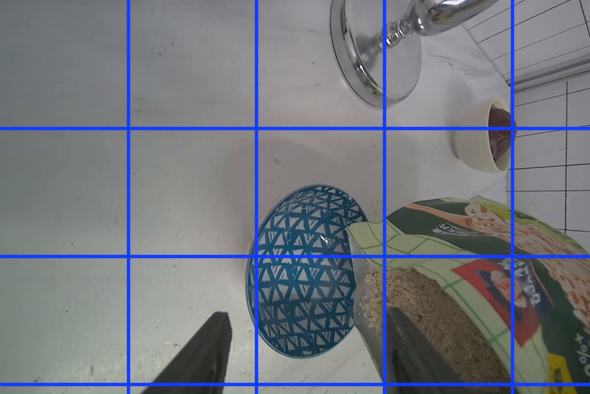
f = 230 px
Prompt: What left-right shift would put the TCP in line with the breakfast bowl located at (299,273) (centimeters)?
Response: 0.5 cm to the right

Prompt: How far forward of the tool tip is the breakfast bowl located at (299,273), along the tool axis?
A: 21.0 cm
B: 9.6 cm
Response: B

